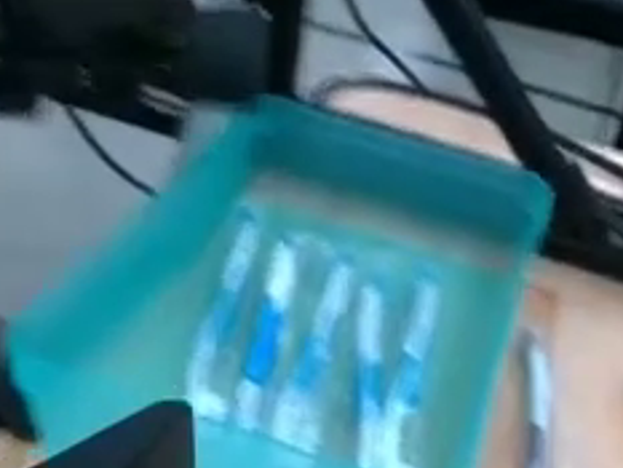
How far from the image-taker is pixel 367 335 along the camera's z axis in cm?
44.3

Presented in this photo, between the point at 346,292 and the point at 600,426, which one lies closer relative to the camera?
the point at 600,426

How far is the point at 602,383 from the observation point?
0.45m

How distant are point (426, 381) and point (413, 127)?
28.1cm

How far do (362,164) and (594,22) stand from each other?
0.41m

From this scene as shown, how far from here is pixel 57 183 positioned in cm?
198.8

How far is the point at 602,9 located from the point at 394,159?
16.03 inches

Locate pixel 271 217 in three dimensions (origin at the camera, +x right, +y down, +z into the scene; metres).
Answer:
(-0.022, -0.009, 0.521)

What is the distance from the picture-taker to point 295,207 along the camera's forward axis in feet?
1.75

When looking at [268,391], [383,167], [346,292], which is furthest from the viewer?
[383,167]

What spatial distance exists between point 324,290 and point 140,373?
109 mm

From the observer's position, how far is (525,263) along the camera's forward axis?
459 millimetres

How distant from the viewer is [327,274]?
0.48m

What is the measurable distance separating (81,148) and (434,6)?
173.5cm

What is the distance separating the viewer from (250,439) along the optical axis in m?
0.31

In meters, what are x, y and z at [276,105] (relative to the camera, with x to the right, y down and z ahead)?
(-0.019, -0.075, 0.525)

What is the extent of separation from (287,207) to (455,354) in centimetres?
14.9

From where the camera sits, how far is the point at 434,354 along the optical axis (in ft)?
1.44

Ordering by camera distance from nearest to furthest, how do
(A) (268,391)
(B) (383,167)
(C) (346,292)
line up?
(A) (268,391) → (C) (346,292) → (B) (383,167)

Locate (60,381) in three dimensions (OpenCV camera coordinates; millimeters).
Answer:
(-93, 55, 330)

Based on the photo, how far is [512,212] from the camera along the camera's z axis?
49.5 centimetres

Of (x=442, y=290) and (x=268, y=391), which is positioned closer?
(x=268, y=391)
